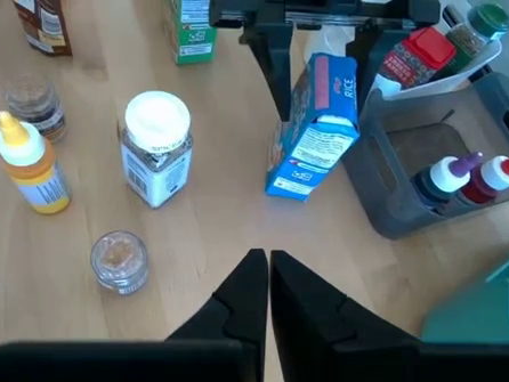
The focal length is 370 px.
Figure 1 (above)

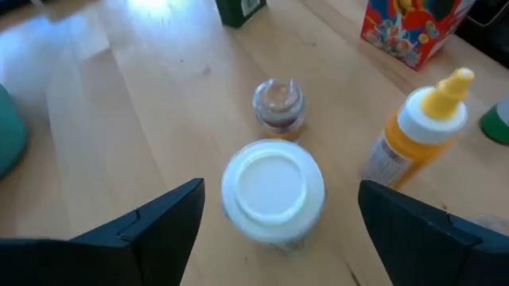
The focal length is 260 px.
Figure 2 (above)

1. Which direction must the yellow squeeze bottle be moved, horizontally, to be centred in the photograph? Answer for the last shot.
left
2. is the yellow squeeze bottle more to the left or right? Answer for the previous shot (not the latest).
left
